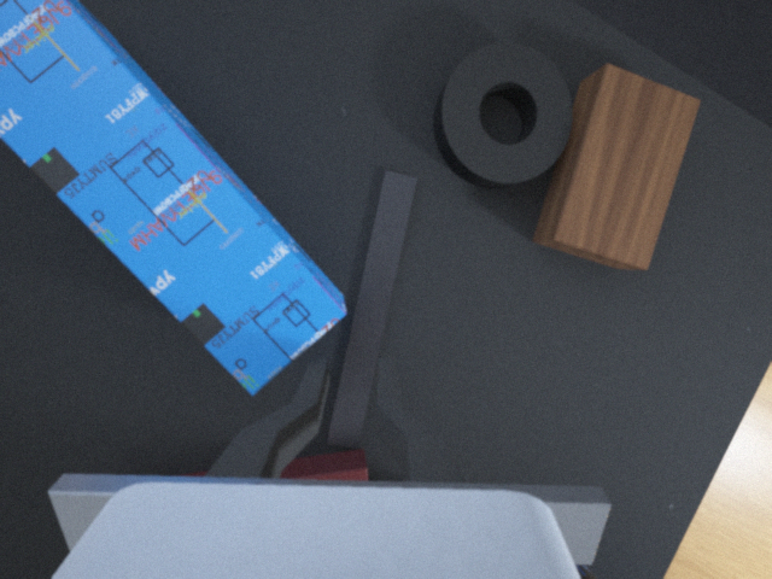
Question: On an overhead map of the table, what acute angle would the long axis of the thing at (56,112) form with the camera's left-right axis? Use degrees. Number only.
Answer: 49

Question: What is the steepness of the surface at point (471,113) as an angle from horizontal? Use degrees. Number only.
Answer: 0

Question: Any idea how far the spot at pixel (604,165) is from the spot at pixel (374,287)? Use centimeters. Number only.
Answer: 13.9

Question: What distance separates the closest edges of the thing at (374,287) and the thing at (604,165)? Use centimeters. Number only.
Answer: 7.5

